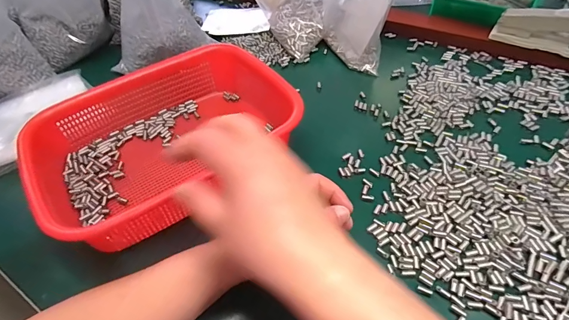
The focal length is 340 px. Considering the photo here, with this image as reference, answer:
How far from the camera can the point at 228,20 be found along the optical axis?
649 millimetres

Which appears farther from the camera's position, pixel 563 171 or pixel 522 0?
pixel 522 0

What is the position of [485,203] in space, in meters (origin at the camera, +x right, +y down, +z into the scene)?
(0.208, 0.045, 0.372)

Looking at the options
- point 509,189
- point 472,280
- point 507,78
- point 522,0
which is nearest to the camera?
point 472,280

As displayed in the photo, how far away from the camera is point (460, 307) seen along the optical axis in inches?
12.03

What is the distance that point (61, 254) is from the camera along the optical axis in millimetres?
364

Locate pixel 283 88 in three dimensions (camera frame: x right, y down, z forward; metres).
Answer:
(-0.001, -0.081, 0.393)

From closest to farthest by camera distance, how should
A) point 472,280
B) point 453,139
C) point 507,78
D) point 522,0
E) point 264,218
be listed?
point 264,218, point 472,280, point 453,139, point 507,78, point 522,0

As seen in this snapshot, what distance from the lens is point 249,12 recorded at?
66.9 cm

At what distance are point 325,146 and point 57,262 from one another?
32.8 centimetres

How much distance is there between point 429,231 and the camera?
352 mm

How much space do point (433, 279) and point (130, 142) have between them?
38.2 centimetres

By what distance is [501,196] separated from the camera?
376mm

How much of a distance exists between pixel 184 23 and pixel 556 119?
516 mm

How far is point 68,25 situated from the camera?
20.69 inches

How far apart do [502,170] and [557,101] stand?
15.8 centimetres

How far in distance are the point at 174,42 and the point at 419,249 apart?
42.4 centimetres

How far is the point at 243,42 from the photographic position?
23.01 inches

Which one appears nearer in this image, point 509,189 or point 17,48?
point 509,189

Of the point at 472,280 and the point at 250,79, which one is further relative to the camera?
the point at 250,79

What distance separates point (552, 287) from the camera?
0.311 metres

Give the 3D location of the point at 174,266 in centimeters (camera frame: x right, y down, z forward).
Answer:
(-9.2, 8.8, 28.2)

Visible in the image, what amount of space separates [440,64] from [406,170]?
22.0 cm
